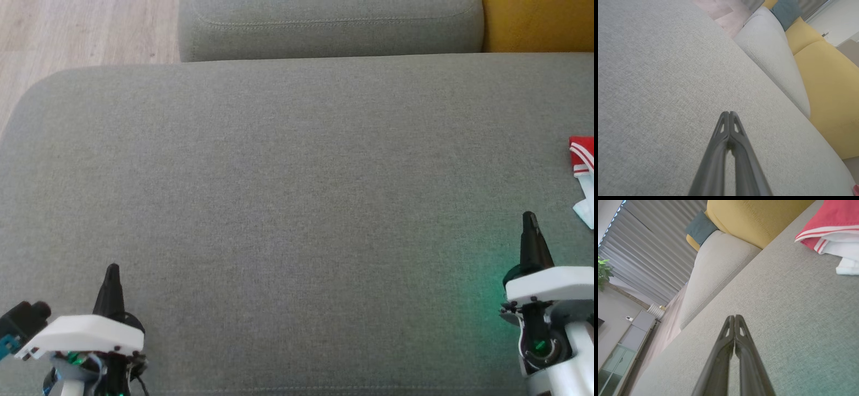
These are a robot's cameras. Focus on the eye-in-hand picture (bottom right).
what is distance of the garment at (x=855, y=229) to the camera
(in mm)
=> about 127 millimeters
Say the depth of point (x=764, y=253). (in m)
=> about 0.341 meters
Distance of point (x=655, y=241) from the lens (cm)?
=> about 338.8 centimeters
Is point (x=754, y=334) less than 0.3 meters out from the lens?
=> yes
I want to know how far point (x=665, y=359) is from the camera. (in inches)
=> about 15.6 inches
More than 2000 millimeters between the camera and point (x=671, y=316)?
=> yes
